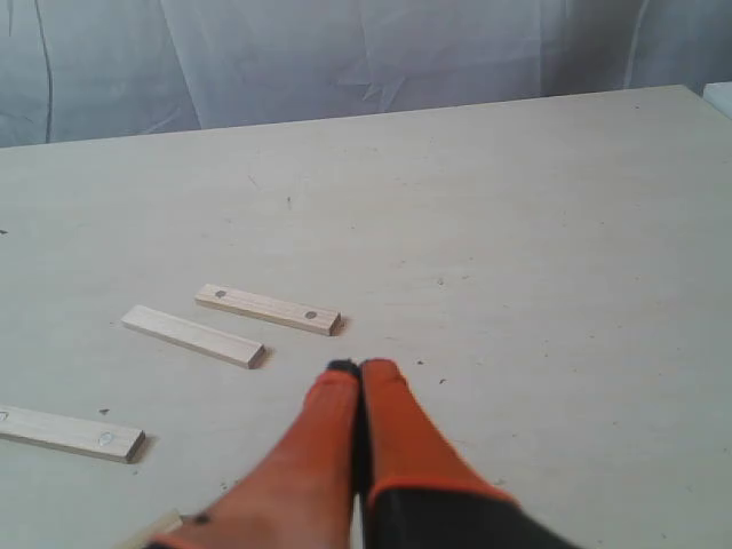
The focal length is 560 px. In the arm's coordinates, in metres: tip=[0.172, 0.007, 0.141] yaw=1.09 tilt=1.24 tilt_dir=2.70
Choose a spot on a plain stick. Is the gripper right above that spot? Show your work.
Plain stick: pixel (192, 336)
Where the gripper would land: below the image
Offset right in the image: about -0.134 m
Offset up in the image: about 0.185 m
Image right, in the arm's axes = (cos(yaw), sin(yaw)) = (cos(1.09), sin(1.09)) = (0.462, 0.887)
Image up, in the arm's axes = (-sin(yaw), cos(yaw)) = (-0.887, 0.462)
Move = offset right * image right + offset up * image up = -0.134 * (0.462, 0.887) + 0.185 * (-0.887, 0.462) = (-0.226, -0.033) m
Goal = tip + move = (0.172, 0.007) + (-0.226, -0.033) = (-0.054, -0.026) m
Length of the move = sqrt((-0.226)^2 + (-0.033)^2) = 0.228 m
Lined up (within 0.02 m)? 0.228 >= 0.02, so no
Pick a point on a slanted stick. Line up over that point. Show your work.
Slanted stick: pixel (150, 532)
Where the gripper would land: below the image
Offset right in the image: about -0.122 m
Offset up in the image: about 0.055 m
Image right, in the arm's axes = (cos(yaw), sin(yaw)) = (cos(1.09), sin(1.09)) = (0.462, 0.887)
Image up, in the arm's axes = (-sin(yaw), cos(yaw)) = (-0.887, 0.462)
Move = offset right * image right + offset up * image up = -0.122 * (0.462, 0.887) + 0.055 * (-0.887, 0.462) = (-0.105, -0.083) m
Goal = tip + move = (0.172, 0.007) + (-0.105, -0.083) = (0.067, -0.076) m
Length of the move = sqrt((-0.105)^2 + (-0.083)^2) = 0.134 m
Lined up already (within 0.02 m)? 0.134 >= 0.02, so no
